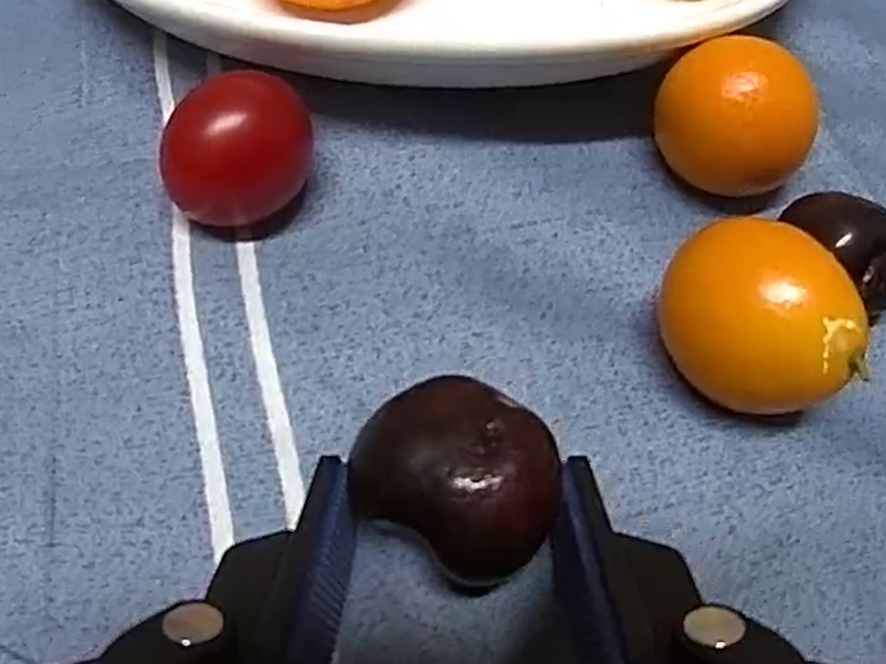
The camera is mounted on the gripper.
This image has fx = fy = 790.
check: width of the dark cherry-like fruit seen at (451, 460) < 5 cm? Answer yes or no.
yes
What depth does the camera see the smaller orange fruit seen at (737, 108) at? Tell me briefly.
15.7 cm from the camera.
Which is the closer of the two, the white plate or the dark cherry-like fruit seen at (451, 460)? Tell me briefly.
I'd say the dark cherry-like fruit.
